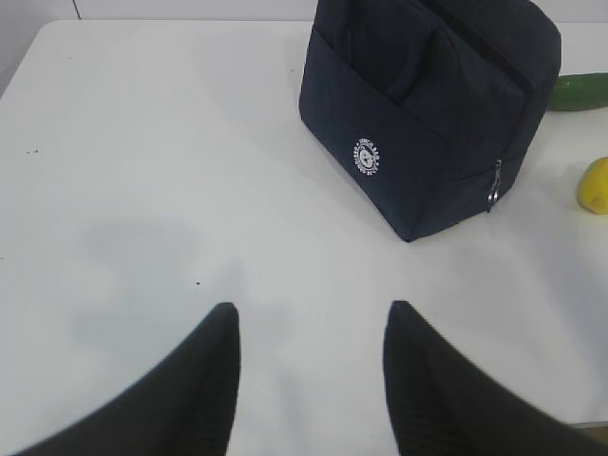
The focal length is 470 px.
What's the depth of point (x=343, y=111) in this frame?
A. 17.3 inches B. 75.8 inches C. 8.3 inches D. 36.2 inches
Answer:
A.
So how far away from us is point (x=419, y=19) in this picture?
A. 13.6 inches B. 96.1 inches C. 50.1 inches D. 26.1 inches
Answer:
A.
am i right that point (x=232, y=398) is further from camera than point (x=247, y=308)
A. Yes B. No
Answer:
B.
